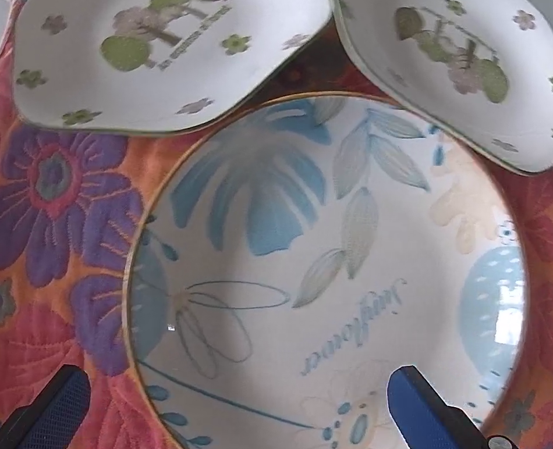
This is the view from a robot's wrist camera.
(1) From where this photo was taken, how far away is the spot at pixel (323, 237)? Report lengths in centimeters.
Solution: It's 16.6 centimeters away.
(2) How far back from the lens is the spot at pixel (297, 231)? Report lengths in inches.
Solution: 6.5 inches, roughly.
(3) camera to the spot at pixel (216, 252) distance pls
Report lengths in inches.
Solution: Depth: 6.4 inches.
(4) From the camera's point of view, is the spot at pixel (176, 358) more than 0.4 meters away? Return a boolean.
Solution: false
